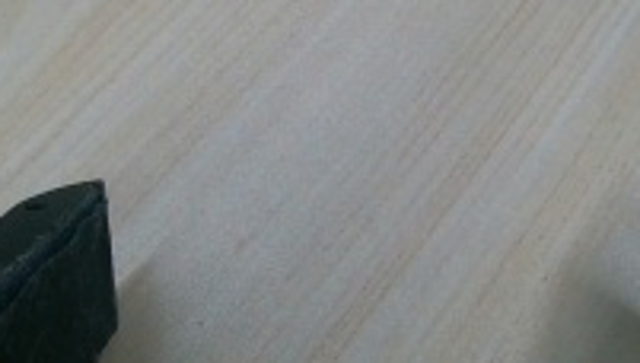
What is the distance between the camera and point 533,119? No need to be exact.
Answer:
5 inches
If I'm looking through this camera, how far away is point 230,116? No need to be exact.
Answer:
5 inches
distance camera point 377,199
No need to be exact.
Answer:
5 inches
